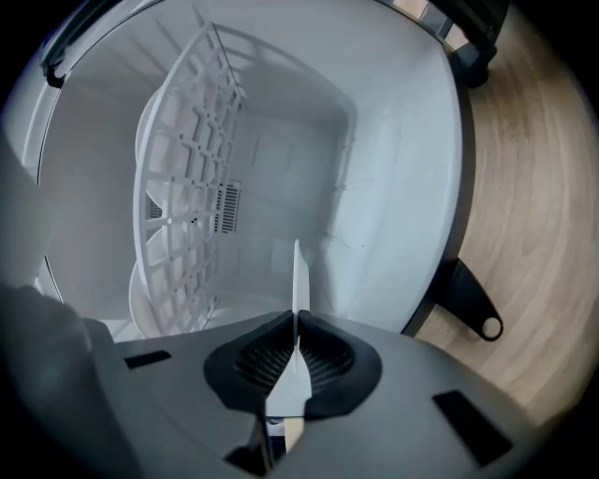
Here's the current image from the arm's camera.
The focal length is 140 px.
Please report the distance between the lens and the surface at (228, 267). 253 millimeters
Does the camera see the surface at (230, 272) at a greater distance than the surface at (404, 201)? Yes
distance from camera to the surface at (414, 153)? 63 millimeters
Depth to the surface at (284, 237), please. 249 millimeters
Is the surface at (234, 295) in excess of 600 millimeters from the lens? No
At what distance from the camera does the surface at (252, 187) appear? 222 millimeters
Straight-line distance, the surface at (284, 237) to the surface at (234, 295)? 161 millimeters
How far is the surface at (230, 272) from the surface at (252, 187)? 165 millimeters
